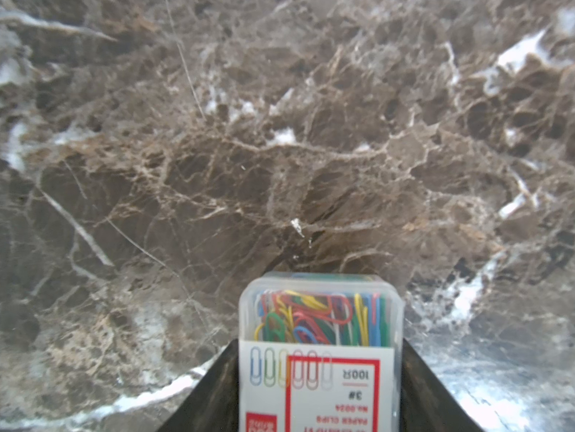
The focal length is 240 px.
- Am I, at my fingertips, closer than 1 cm to the label at pixel x=307, y=387?
- no
